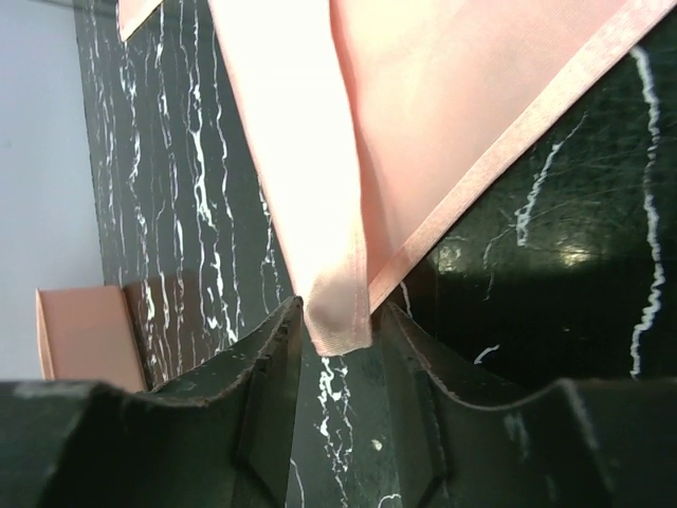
From the lens, the spot at column 361, row 427 is about 7 in away.
A straight line from the spot at column 351, row 237 to the spot at column 47, row 61 would be 26 in long.
Looking through the camera, the spot at column 351, row 237 is about 6 in away.
In the real scene, the spot at column 328, row 304 and the spot at column 407, row 65 are separated by 3 in, point to point.
Seen from the camera, of the spot at column 203, row 380 and the spot at column 400, row 354 the further one is the spot at column 400, row 354.
